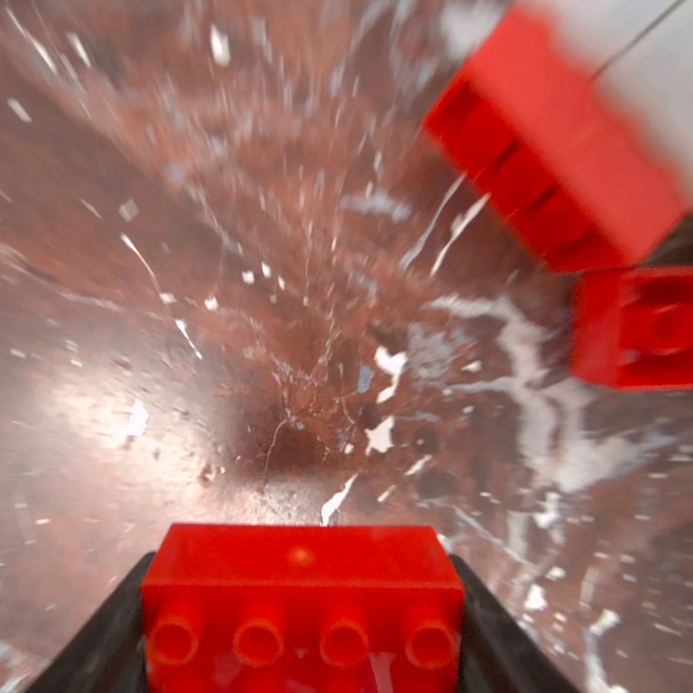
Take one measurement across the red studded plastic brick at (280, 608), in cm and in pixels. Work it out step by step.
Actual size ≈ 6.2 cm
Opposite edges: (142, 608), (462, 608)
Apparent size = 462 − 142 = 320 px
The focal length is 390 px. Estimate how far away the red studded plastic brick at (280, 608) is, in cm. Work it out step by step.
Distance from the camera = focal length × actual size ÷ apparent size = 390 × 6.2 ÷ 320 = 7.6 cm
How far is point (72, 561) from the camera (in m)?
0.139
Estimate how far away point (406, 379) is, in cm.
13.3
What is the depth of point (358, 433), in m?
0.134
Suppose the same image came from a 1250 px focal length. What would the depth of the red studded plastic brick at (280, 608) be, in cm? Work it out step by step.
Distance from the camera = focal length × actual size ÷ apparent size = 1250 × 6.2 ÷ 320 = 24.2 cm
